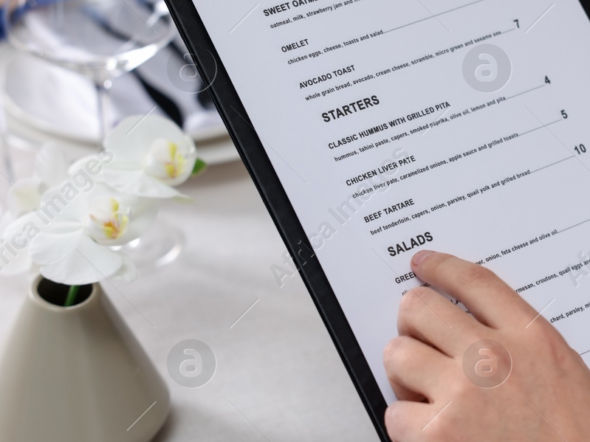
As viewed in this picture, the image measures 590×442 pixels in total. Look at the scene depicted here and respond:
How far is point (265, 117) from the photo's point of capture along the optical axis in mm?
540

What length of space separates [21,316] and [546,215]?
34 centimetres

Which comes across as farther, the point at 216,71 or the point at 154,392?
the point at 154,392

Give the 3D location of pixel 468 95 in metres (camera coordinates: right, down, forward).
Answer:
(0.11, -0.08, 0.58)

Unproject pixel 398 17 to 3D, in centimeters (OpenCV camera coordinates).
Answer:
(6, -13, 58)

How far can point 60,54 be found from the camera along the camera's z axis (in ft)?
2.83

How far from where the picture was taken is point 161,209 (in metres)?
0.90

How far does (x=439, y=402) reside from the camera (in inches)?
19.2

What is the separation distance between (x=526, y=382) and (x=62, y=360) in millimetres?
296

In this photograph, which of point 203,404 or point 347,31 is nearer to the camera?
point 347,31

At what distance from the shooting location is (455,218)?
0.55 metres

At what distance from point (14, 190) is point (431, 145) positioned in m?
0.29

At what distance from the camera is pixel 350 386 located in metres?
0.71

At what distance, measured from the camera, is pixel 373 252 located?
53cm

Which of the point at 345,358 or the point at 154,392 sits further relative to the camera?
the point at 154,392

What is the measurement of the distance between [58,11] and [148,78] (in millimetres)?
160

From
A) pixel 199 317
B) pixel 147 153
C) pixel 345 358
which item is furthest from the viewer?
pixel 199 317

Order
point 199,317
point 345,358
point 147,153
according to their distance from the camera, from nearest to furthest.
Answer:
point 345,358 < point 147,153 < point 199,317

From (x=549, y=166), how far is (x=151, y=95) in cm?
53

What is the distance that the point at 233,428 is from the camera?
0.67 metres

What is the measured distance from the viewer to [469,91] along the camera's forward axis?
1.90ft

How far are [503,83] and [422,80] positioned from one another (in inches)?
2.3

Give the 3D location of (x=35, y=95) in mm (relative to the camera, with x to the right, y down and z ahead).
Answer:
(-275, -133, 996)
